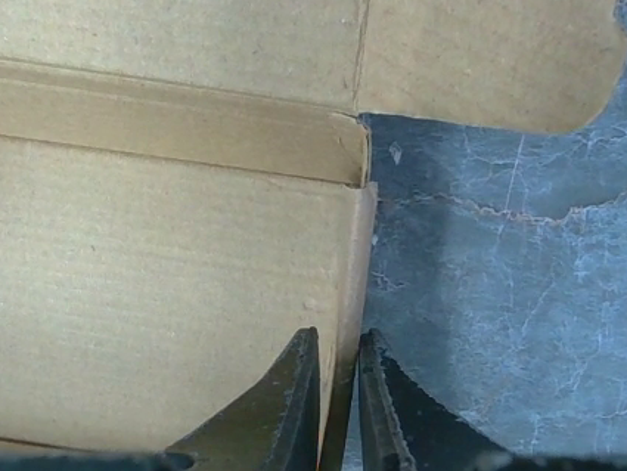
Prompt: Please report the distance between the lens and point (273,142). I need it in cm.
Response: 15.4

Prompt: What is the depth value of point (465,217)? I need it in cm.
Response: 17.5

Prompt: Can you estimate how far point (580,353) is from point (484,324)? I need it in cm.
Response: 2.8

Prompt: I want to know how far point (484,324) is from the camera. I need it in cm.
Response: 17.6

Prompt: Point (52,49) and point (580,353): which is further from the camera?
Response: point (580,353)

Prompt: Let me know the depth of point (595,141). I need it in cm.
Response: 17.1

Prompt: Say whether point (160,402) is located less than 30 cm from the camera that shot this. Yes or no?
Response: Yes

